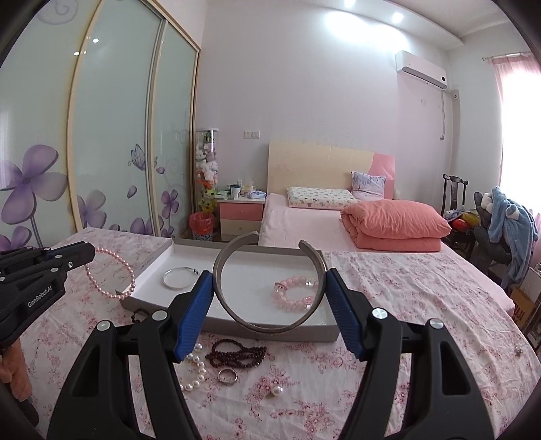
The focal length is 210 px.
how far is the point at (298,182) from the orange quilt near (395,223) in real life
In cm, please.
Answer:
130cm
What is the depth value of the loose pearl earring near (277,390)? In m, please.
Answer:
0.16m
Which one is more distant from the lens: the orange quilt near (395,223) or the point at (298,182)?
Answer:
the point at (298,182)
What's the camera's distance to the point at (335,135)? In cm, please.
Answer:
211cm
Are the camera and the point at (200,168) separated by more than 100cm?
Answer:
yes
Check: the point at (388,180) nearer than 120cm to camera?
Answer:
no
